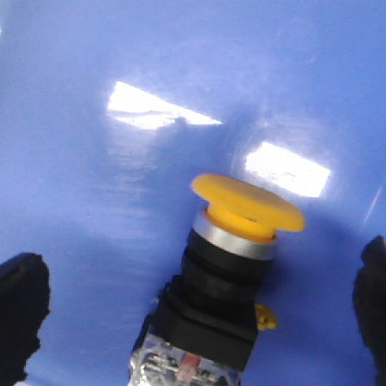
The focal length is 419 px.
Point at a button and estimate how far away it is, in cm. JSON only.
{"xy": [221, 283], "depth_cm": 12.8}
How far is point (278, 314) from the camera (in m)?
0.16
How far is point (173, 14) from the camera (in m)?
0.15
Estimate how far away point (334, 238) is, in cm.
15.4
